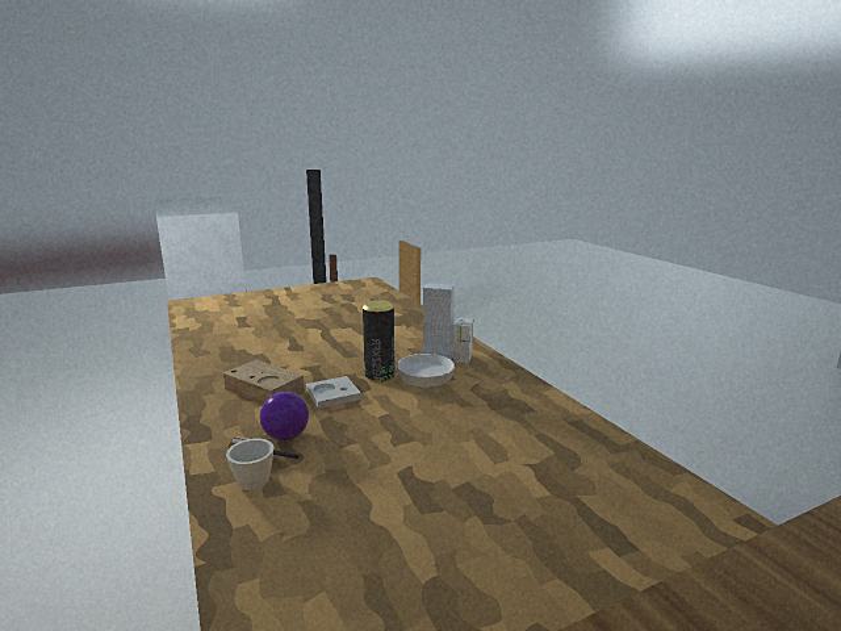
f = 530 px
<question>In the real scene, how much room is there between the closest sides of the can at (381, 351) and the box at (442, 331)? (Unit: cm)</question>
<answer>About 7 cm.</answer>
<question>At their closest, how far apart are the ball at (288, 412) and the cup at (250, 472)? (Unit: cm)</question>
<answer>About 4 cm.</answer>
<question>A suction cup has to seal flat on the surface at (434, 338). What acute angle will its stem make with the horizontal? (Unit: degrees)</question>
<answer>About 0°.</answer>
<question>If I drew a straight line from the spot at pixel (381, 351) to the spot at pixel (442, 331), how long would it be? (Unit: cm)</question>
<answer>About 13 cm.</answer>
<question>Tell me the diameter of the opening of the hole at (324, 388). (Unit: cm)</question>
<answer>About 4 cm.</answer>
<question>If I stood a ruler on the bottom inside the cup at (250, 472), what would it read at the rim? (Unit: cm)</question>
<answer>About 4 cm.</answer>
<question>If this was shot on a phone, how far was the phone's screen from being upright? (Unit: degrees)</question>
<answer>About 19°.</answer>
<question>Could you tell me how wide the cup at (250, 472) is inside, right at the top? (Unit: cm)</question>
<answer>About 5 cm.</answer>
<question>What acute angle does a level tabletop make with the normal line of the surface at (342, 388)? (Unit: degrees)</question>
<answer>About 90°.</answer>
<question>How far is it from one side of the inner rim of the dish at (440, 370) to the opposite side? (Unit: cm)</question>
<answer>About 10 cm.</answer>
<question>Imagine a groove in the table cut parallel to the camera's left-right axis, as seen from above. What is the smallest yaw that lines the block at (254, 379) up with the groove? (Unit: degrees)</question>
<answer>About 34°.</answer>
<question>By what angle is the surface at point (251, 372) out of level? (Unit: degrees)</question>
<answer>About 0°.</answer>
